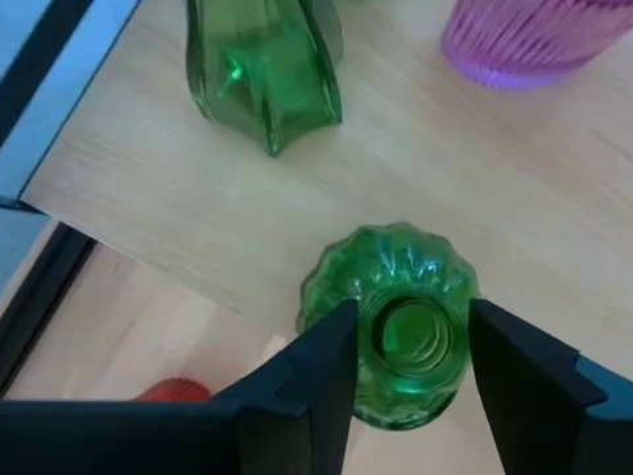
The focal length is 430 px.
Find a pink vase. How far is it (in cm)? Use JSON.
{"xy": [517, 41], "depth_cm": 15.5}
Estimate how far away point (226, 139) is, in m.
0.180
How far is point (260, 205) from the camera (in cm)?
18.0
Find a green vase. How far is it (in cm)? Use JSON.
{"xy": [261, 81], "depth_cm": 15.2}
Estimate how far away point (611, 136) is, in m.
0.197
